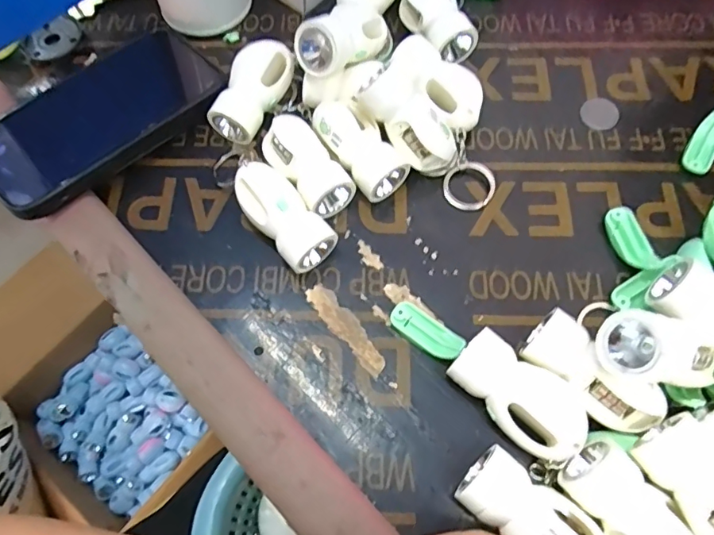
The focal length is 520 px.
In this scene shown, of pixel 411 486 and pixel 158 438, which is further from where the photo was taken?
pixel 158 438

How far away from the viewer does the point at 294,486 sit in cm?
23.4

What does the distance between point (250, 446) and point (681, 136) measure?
310 millimetres

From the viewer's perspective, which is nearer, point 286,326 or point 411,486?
point 411,486

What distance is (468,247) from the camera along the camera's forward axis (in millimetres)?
298

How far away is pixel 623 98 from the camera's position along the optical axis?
33.7 cm

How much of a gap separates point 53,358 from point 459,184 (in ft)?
2.546

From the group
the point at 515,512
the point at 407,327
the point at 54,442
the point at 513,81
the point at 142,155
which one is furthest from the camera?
the point at 54,442

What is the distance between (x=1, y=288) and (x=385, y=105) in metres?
0.789

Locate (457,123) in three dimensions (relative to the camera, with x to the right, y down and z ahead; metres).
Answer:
(0.059, -0.085, 0.306)

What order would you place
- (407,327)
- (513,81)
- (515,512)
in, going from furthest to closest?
(513,81) → (407,327) → (515,512)

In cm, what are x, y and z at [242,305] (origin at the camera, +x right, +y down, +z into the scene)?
(-6.3, 2.1, 28.3)

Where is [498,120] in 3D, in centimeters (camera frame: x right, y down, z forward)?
(8.9, -9.3, 33.0)

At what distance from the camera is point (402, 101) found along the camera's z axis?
28.1cm

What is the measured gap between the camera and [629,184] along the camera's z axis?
0.312 metres

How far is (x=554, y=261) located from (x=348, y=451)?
6.07 inches

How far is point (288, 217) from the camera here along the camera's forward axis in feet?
0.888

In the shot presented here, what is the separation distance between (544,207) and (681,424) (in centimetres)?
13.1

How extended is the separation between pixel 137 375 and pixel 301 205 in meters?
0.702

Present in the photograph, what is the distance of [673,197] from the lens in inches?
12.14

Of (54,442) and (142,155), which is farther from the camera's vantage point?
(54,442)

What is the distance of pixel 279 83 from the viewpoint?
31.7cm

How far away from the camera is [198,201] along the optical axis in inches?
12.06
